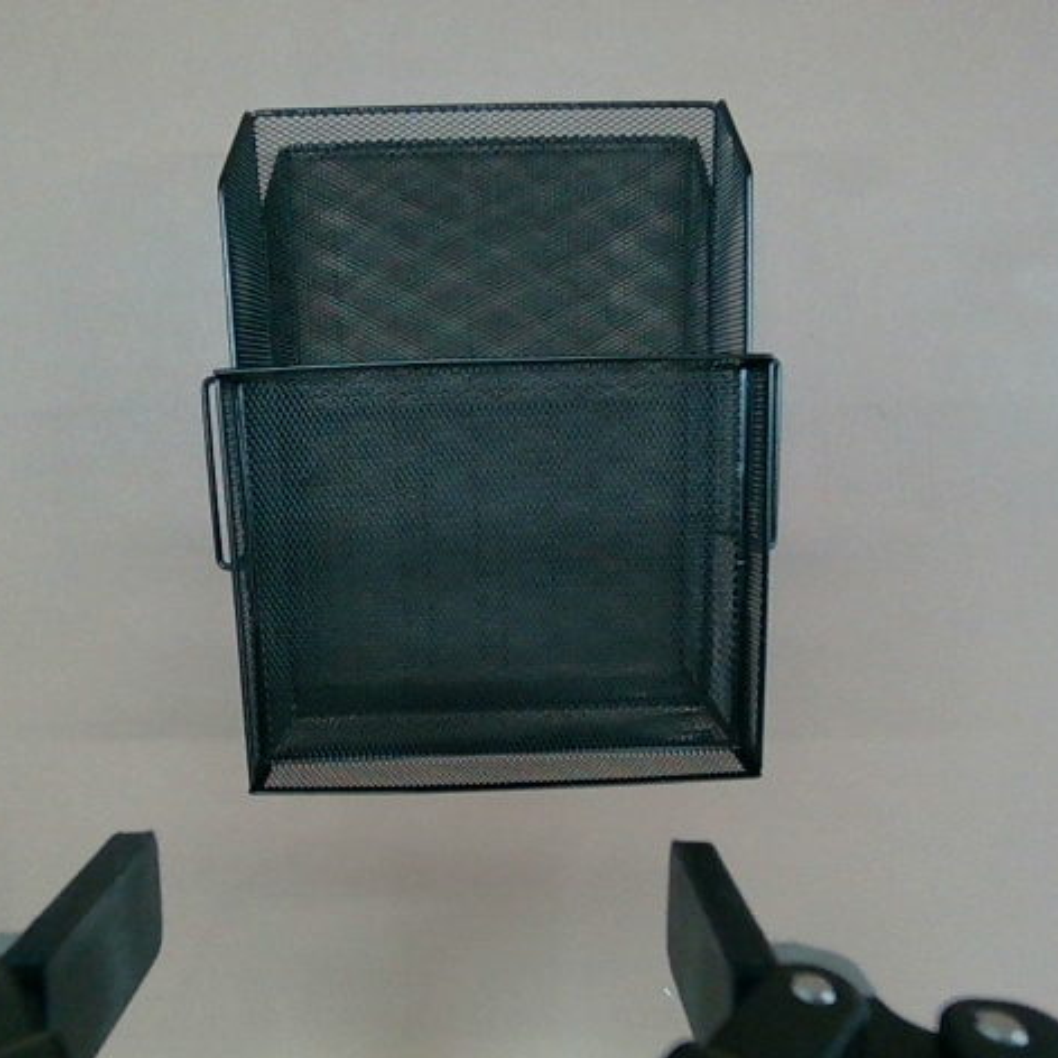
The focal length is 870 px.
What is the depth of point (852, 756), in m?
0.573
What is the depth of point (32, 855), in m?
0.577
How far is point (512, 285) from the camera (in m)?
0.519
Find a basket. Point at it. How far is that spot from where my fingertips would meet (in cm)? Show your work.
Where the fingertips would meet: pixel (421, 857), depth: about 16.4 cm
Basket: pixel (489, 415), depth: about 53.1 cm
Ahead = object depth - fingertip depth = 53.1 - 16.4 = 36.7 cm
Right of the fingertips: about 1.8 cm
Down from the fingertips: about -13.6 cm
Total distance = sqrt(ahead^2 + right^2 + down^2) = sqrt(36.7^2 + 1.8^2 + (-13.6)^2) = 39.2 cm
